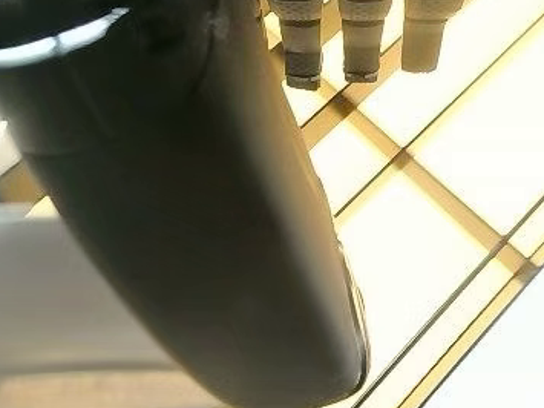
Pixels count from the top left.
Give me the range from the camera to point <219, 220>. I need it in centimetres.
6.5

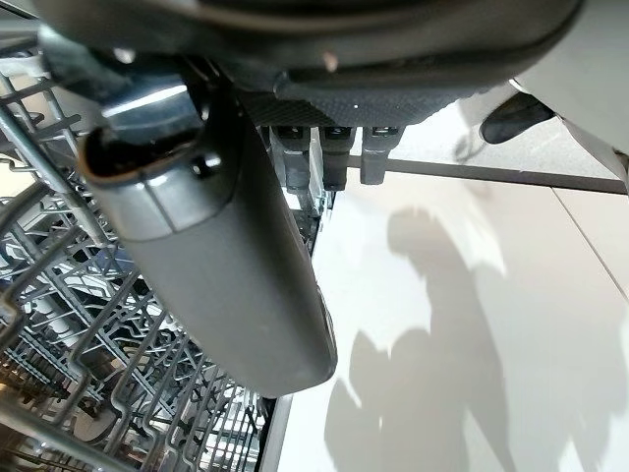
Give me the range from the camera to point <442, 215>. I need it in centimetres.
62.3

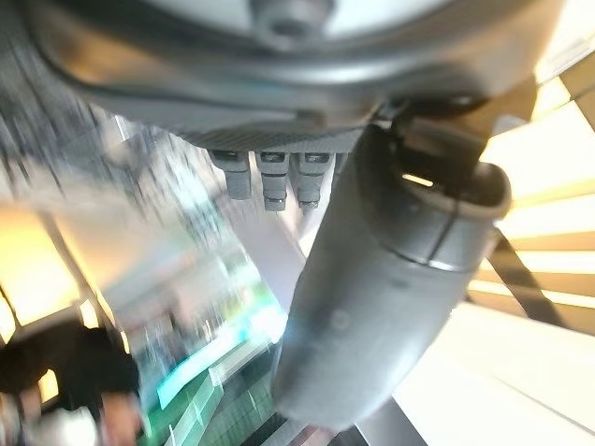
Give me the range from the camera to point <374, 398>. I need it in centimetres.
8.2

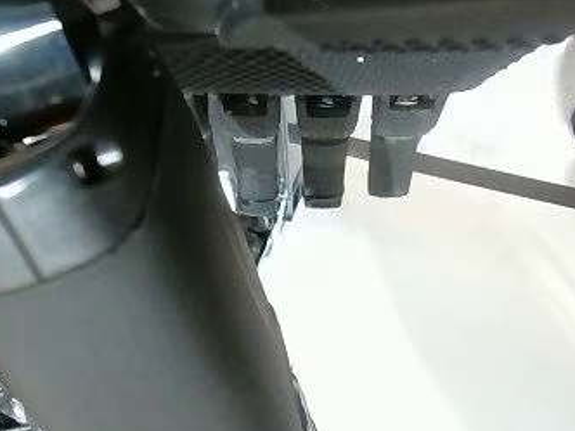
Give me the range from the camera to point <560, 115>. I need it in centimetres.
75.2

